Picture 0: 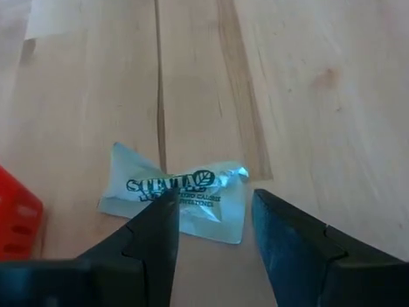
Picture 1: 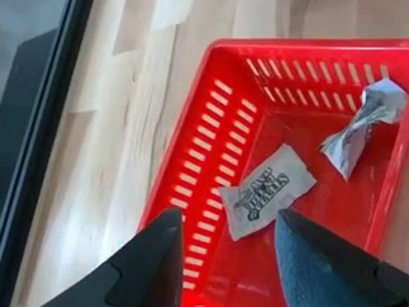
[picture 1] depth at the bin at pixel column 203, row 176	23 centimeters
